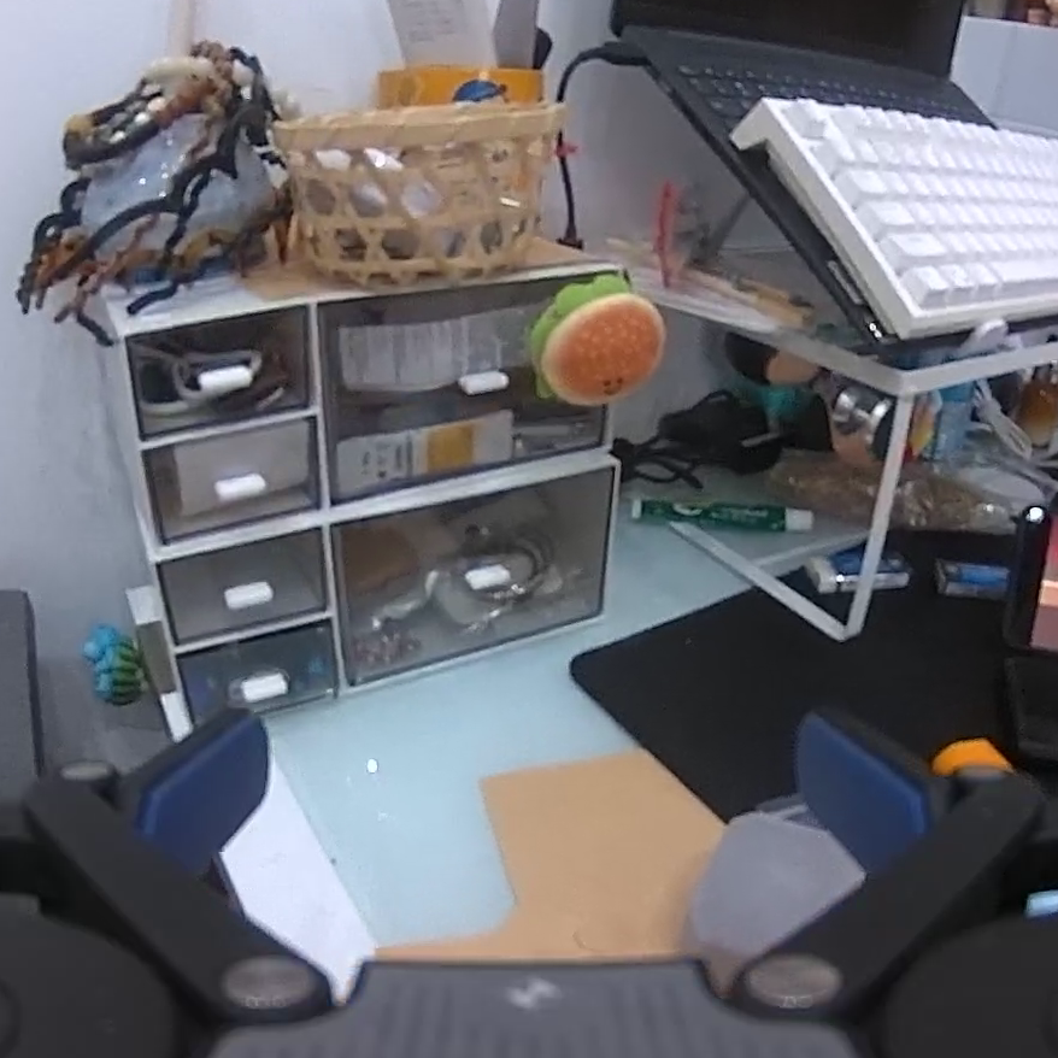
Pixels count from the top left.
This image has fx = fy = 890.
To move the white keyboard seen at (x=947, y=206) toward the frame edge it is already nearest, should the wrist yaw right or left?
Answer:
Left
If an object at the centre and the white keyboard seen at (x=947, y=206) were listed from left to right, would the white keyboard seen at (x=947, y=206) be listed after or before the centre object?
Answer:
After
